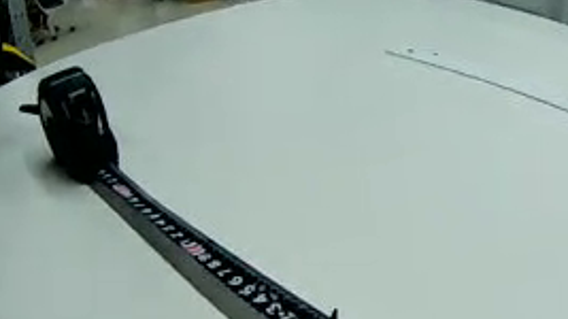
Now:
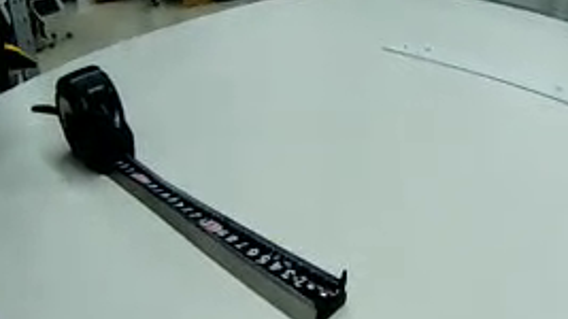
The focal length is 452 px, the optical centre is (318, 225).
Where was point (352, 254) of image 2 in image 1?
[344, 284]
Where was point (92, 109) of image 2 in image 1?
[73, 115]
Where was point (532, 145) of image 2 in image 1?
[542, 162]
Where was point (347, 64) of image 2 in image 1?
[348, 69]
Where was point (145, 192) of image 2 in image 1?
[127, 206]
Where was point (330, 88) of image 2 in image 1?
[329, 94]
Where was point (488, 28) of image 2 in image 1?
[495, 33]
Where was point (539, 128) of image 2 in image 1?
[548, 143]
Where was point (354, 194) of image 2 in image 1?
[349, 215]
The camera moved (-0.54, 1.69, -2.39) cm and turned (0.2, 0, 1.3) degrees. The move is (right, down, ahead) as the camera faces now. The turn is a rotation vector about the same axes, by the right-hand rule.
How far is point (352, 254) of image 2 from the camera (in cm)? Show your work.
Same point in image 1: (344, 284)
Lens distortion: small
With the camera's turn undone = (344, 284) rotated by (-0.2, 0, -1.3) degrees = (345, 285)
Shift in y = 285 - 254 = 31 px
Pixels from centre = 285 - 225 = 60 px
Depth = (focal length * move down - pixels from centre * move ahead) / shift = (452 * 1.69 - 60 * (-2.39)) / 31 = (763.88 - (-143.4)) / 31 = 907.28 / 31 = 29.3 cm
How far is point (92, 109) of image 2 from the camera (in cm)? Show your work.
Same point in image 1: (73, 115)
Lens distortion: too large to triangulate
Depth ≈ 34.6 cm
